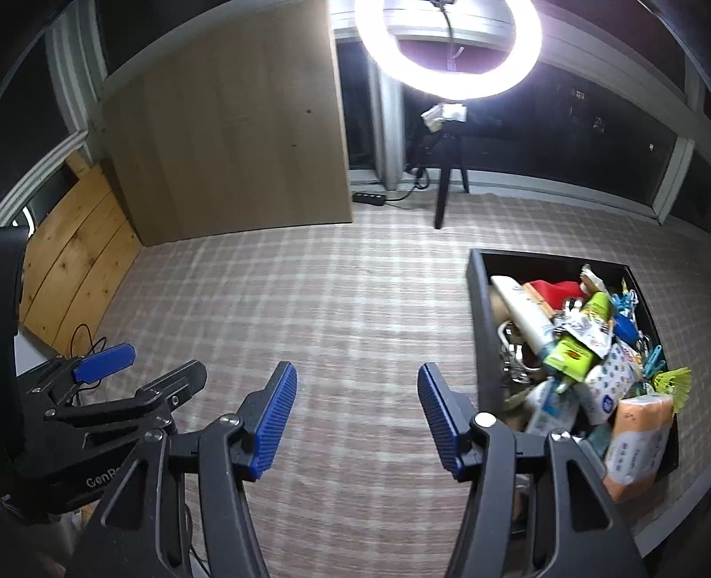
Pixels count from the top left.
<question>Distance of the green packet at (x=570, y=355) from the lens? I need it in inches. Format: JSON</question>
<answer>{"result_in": 7.7}</answer>
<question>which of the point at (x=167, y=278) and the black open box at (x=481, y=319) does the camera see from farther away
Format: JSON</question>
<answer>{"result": "point at (x=167, y=278)"}</answer>
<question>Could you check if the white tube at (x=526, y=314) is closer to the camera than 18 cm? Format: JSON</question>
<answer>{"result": false}</answer>
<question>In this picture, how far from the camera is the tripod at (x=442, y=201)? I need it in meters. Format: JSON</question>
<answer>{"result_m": 0.410}</answer>
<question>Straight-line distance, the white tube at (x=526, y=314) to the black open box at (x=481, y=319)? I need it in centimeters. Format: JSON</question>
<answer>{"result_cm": 5.5}</answer>
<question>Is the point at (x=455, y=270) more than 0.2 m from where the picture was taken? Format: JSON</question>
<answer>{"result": true}</answer>
